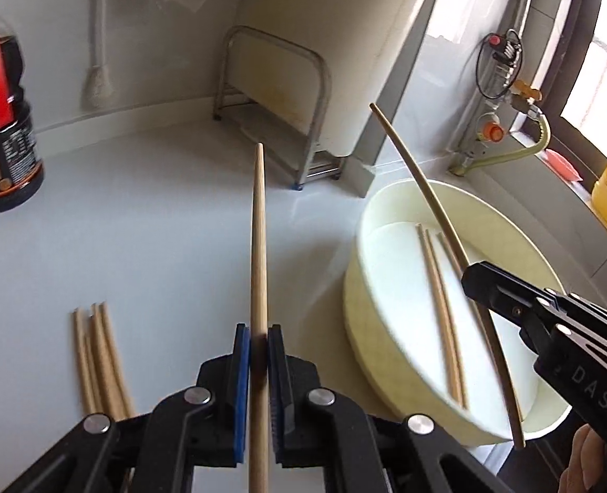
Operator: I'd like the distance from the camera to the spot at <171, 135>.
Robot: 16.8 in
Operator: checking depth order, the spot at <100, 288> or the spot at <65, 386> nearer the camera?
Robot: the spot at <65, 386>
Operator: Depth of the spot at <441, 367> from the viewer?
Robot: 9.8 in
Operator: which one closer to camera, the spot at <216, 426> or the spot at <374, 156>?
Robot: the spot at <216, 426>
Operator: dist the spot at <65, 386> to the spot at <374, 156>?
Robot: 16.7 in
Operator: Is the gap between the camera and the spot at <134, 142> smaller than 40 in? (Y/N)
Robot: Y
